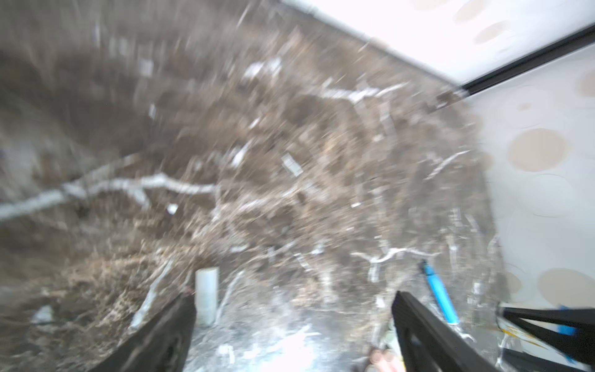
Q1. How far are the fingers' ends from the blue pen at (441, 293)?
A1. Roughly 35.1 centimeters

